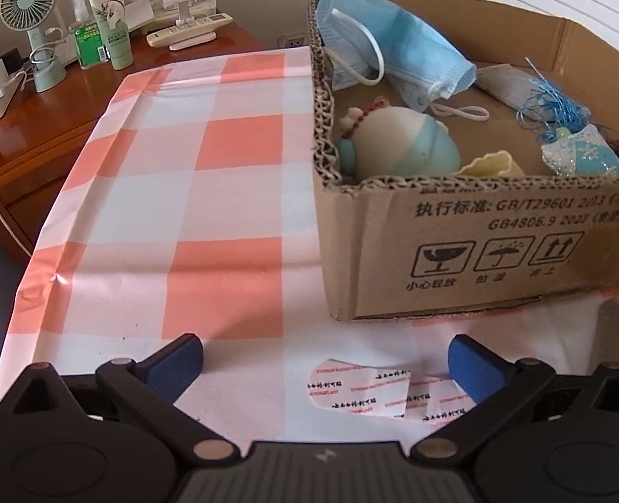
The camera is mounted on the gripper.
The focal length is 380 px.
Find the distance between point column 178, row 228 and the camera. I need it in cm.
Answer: 20
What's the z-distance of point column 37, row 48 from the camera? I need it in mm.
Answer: 431
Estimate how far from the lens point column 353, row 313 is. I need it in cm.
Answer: 15
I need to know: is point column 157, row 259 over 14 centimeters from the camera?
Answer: Yes.
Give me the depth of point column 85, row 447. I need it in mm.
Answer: 55
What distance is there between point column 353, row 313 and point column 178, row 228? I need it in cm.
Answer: 11
